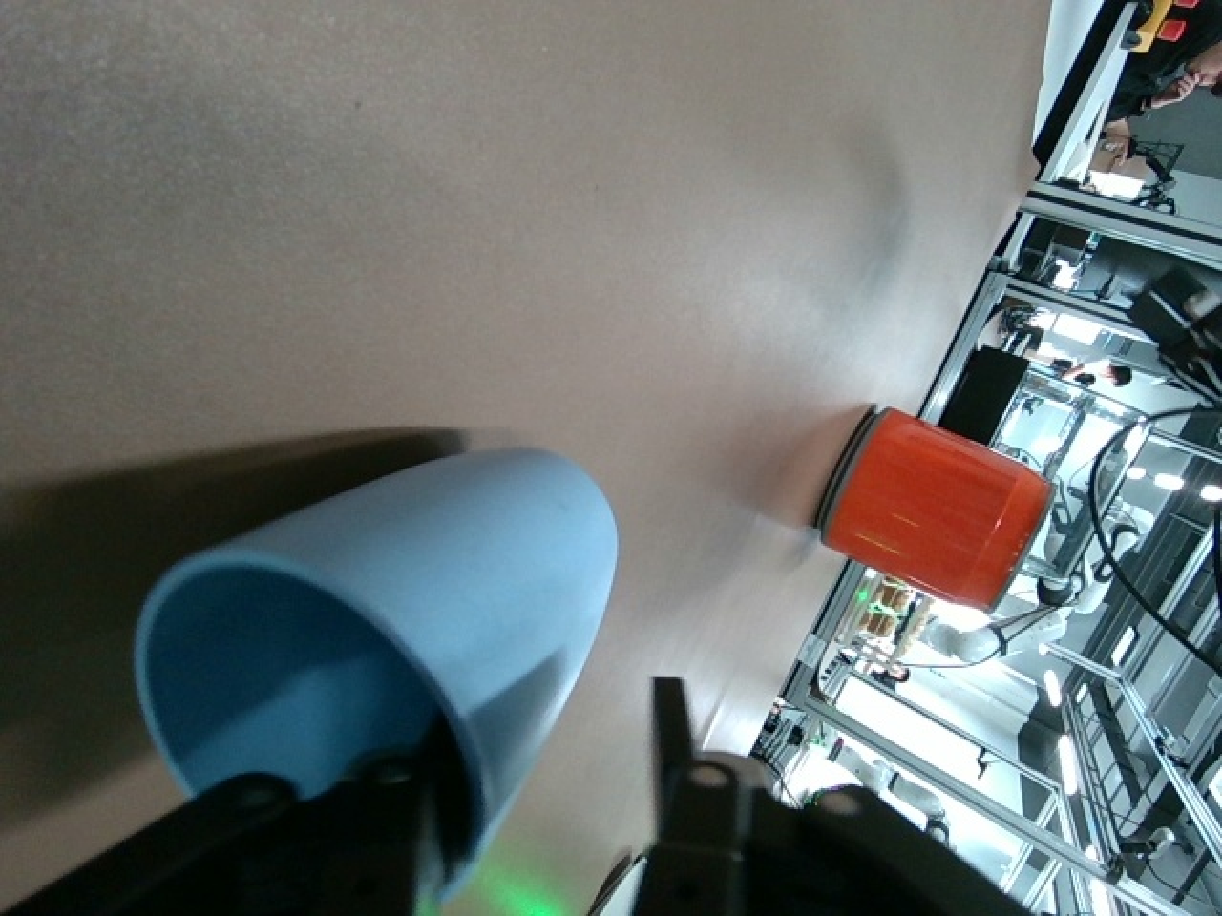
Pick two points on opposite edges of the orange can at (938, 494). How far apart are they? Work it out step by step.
Actual size: about 16.6 cm
Edges: (899, 578), (964, 440)
Size in pixels = sqrt((964 - 899)^2 + (578 - 440)^2) = 153 px
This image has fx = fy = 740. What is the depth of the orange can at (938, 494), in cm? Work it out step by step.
Distance from the camera = focal length * actual size / size in pixels = 740 * 16.6 / 153 = 80.3 cm
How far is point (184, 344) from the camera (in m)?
0.13
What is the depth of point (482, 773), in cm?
12.3
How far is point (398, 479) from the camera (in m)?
0.16
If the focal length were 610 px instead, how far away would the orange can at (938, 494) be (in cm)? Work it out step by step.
Distance from the camera = focal length * actual size / size in pixels = 610 * 16.6 / 153 = 66.2 cm
